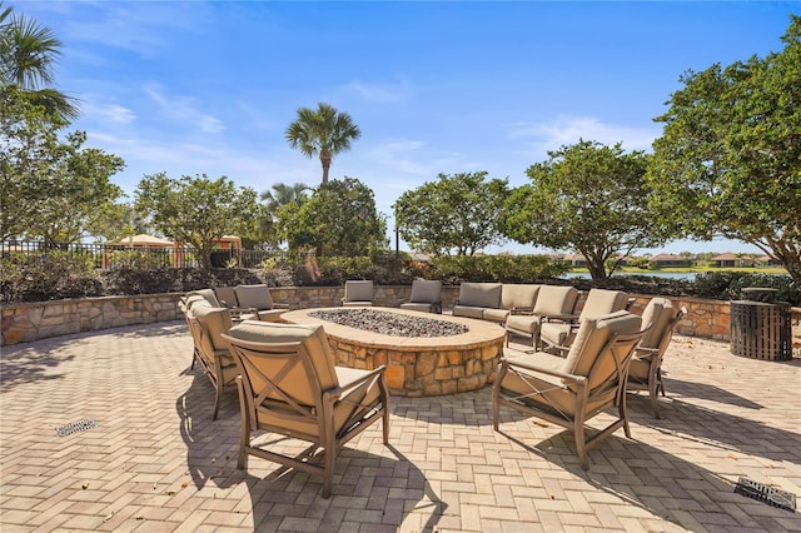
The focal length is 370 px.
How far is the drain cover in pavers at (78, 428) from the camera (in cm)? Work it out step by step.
Edges: (56, 433), (95, 422)
Physical size ≈ 38.1 cm
Apparent size = √((95 - 56)² + (433 - 422)²) = 41 px
Distance from the camera = focal length · physical size / apparent size = 370 · 38.1 / 41 = 343.8 cm
